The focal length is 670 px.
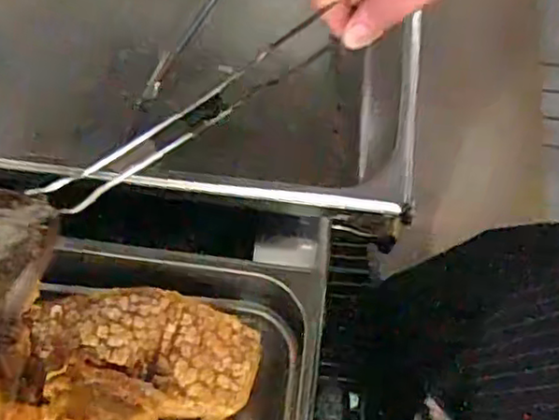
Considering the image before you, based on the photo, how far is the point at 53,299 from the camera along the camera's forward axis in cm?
56.6

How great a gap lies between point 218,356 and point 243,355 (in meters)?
0.021

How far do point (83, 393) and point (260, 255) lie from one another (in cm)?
27.1

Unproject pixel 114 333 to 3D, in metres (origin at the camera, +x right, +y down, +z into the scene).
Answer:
(-0.131, 0.099, 0.514)

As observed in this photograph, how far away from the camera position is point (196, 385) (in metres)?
0.522

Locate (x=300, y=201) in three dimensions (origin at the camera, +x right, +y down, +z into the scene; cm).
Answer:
(1.6, -0.5, 54.0)

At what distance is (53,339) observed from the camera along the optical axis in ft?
1.746

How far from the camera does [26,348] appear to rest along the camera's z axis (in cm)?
52.3

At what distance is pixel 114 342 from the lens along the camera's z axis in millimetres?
509

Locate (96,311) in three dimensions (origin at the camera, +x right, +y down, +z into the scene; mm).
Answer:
(-149, 84, 532)

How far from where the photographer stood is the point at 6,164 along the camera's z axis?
1.749 feet

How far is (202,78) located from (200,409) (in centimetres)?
35.5

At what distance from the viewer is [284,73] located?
28.89 inches

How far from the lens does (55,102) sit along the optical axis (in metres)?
0.697

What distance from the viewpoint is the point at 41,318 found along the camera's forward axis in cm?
54.9
